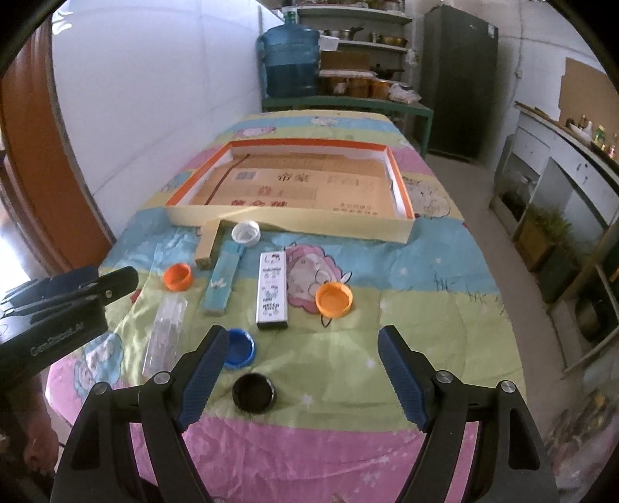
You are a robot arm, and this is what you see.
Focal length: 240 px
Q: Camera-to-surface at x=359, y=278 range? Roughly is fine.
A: about 9 inches
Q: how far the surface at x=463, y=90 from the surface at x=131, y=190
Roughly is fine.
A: about 91 inches
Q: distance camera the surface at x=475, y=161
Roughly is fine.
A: about 68 inches
